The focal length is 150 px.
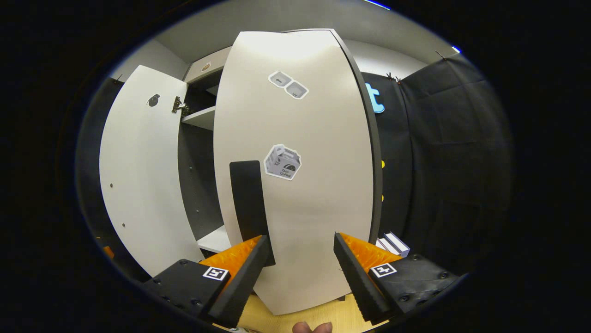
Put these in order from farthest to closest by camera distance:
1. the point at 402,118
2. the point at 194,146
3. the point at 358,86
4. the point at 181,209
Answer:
the point at 402,118, the point at 194,146, the point at 181,209, the point at 358,86

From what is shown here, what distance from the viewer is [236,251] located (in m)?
0.105

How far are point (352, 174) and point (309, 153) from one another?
8.0 centimetres

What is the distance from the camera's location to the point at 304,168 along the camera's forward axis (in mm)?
229

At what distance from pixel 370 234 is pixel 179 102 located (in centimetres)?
62.7

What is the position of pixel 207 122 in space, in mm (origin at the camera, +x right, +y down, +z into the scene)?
(-307, -185, 423)

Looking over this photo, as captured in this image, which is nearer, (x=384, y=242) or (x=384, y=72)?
(x=384, y=242)

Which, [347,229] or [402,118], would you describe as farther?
[402,118]

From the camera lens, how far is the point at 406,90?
778 millimetres

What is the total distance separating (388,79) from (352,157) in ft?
4.070

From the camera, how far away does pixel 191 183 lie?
0.388 m

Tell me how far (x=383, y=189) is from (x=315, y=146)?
0.887 meters

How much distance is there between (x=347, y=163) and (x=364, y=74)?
3.726ft

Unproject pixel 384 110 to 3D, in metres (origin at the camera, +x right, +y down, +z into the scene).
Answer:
(0.624, -0.476, 0.841)

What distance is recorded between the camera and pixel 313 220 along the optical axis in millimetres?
232

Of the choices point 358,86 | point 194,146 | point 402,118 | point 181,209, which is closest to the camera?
point 358,86

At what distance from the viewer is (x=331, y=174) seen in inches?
9.02

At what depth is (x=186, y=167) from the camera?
37.0cm

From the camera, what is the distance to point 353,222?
23.2 cm

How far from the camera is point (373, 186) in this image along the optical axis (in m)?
0.231

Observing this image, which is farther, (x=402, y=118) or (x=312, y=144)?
(x=402, y=118)

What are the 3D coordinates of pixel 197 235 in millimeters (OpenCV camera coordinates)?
(-322, 243, 362)

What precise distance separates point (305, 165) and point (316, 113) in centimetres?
9.9
